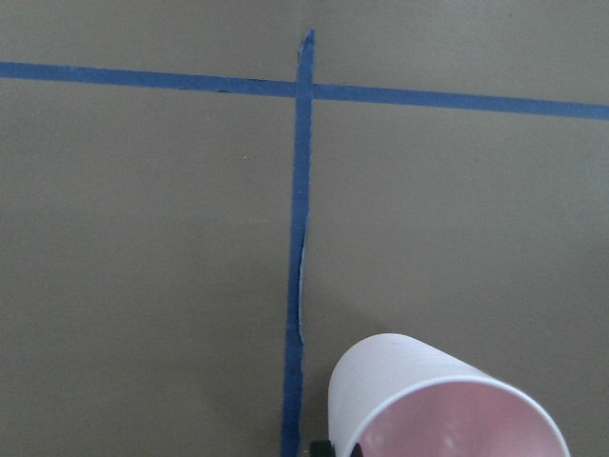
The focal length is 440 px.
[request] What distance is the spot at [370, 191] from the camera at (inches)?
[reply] Maybe 11 in.
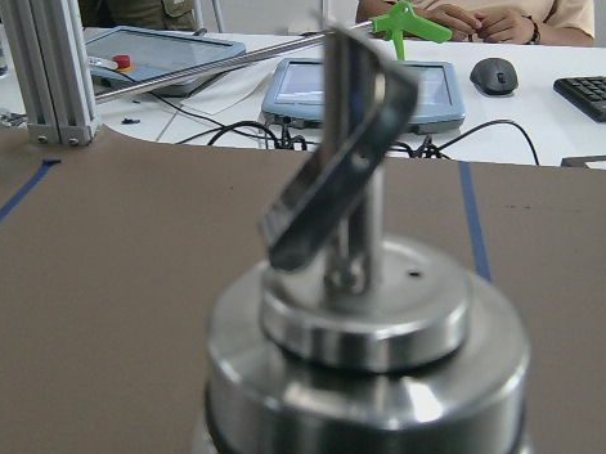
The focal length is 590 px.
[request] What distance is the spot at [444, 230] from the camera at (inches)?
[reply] Maybe 19 in.
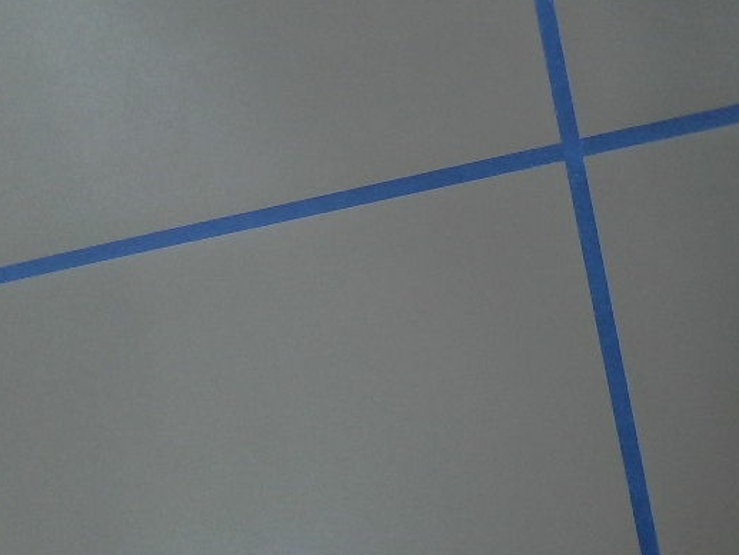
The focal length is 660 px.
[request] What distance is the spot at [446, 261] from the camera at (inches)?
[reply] Maybe 15 in.
